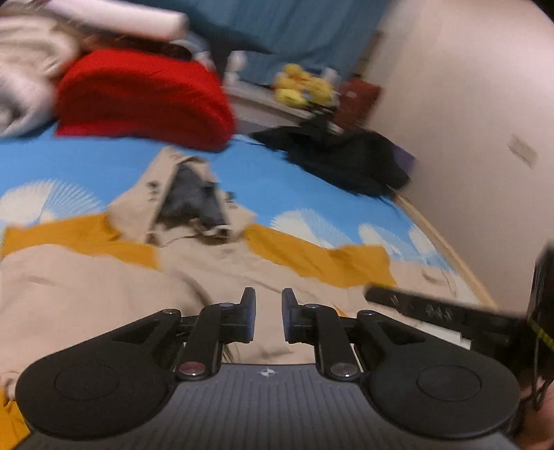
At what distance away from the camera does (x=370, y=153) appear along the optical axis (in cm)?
102.2

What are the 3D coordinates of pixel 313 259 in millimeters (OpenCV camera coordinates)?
(90, 60, 533)

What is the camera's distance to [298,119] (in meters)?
1.319

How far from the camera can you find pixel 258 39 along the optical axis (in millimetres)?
713

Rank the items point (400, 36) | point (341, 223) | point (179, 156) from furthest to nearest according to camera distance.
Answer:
point (400, 36) > point (341, 223) > point (179, 156)

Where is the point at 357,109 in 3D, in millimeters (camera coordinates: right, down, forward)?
(530, -751, 1393)

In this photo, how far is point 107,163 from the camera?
52.3 centimetres

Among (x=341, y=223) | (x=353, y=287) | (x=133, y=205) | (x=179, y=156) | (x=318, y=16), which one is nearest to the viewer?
(x=133, y=205)

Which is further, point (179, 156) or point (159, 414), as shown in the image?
point (179, 156)

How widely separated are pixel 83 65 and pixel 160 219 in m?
0.546

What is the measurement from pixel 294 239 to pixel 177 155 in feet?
1.116

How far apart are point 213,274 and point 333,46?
2.184 meters

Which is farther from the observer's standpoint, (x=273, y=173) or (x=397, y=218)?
(x=397, y=218)

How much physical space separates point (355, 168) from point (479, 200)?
785 millimetres

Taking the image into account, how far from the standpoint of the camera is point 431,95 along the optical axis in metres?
1.270

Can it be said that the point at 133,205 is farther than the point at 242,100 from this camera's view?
No

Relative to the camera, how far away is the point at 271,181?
2.530 ft

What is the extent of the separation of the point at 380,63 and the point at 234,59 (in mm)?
1008

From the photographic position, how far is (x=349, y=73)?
1832mm

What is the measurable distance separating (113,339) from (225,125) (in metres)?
0.773

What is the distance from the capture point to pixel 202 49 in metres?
0.714

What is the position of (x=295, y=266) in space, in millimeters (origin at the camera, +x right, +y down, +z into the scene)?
(48, 68, 503)

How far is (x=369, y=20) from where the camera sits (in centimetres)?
155.3
